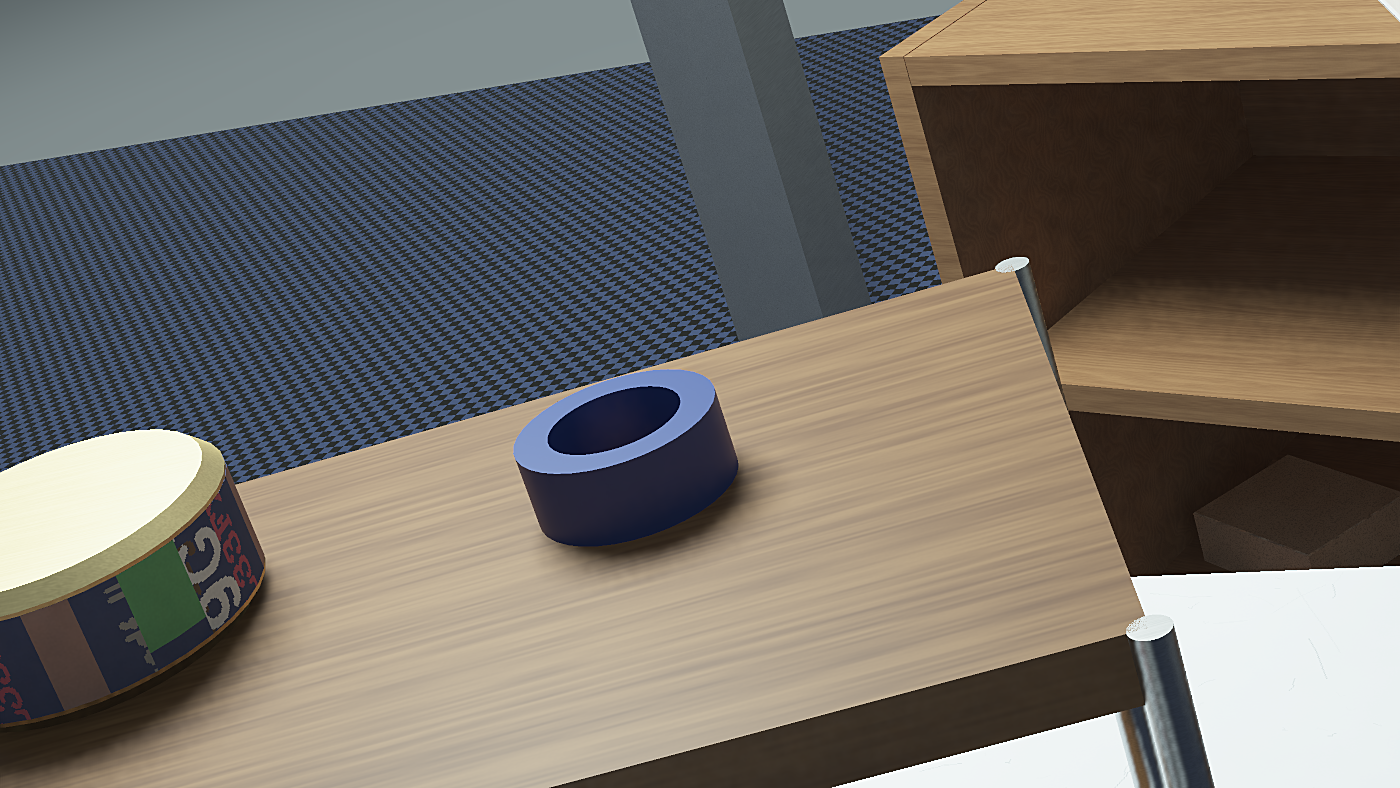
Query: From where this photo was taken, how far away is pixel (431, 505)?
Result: approximately 0.593m
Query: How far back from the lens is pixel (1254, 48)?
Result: approximately 1.180m
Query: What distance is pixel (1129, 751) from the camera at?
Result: approximately 0.677m
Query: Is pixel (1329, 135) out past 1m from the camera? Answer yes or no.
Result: yes
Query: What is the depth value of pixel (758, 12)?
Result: approximately 3.108m
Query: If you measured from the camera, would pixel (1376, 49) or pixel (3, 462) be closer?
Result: pixel (1376, 49)
